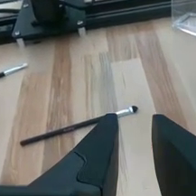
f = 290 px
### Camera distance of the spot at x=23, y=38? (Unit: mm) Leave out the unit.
484

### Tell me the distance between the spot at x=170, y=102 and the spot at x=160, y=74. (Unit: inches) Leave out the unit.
2.1

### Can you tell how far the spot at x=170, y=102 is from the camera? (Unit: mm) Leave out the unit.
351

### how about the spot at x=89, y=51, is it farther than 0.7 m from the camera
no

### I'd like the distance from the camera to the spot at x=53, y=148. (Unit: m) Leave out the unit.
0.328

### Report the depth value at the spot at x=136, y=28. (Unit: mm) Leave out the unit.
482

